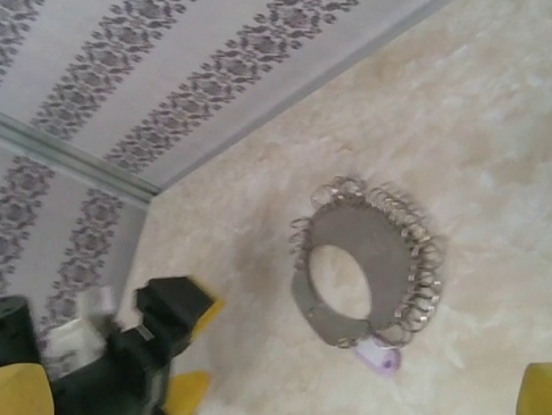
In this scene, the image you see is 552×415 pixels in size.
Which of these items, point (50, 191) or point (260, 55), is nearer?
point (260, 55)

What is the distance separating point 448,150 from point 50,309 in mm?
695

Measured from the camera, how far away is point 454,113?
1.430ft

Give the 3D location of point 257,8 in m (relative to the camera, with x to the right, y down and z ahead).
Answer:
(-0.021, -0.231, 0.600)

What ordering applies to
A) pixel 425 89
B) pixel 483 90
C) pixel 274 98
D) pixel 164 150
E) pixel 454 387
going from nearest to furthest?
pixel 454 387 < pixel 483 90 < pixel 425 89 < pixel 274 98 < pixel 164 150

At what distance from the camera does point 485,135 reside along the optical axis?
0.399 metres

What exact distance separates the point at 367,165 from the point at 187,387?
0.274m

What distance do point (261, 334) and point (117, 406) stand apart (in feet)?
0.572

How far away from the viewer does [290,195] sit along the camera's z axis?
1.938ft

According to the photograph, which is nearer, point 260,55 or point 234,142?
point 260,55

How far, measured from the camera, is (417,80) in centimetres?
49.2

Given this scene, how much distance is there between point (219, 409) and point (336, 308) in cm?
17.9

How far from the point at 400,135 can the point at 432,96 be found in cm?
4.5

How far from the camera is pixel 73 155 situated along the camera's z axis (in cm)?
92.8

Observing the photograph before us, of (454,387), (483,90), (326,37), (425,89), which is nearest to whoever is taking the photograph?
(454,387)

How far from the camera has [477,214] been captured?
377 mm

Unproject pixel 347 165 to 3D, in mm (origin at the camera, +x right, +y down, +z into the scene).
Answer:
(73, -43, 527)

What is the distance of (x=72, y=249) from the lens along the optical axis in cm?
90.2

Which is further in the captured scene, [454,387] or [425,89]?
[425,89]

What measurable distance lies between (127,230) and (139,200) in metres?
0.061

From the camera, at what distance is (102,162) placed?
950 mm

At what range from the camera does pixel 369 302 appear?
0.426m

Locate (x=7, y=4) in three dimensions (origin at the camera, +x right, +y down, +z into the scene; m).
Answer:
(-0.340, -0.257, 0.651)
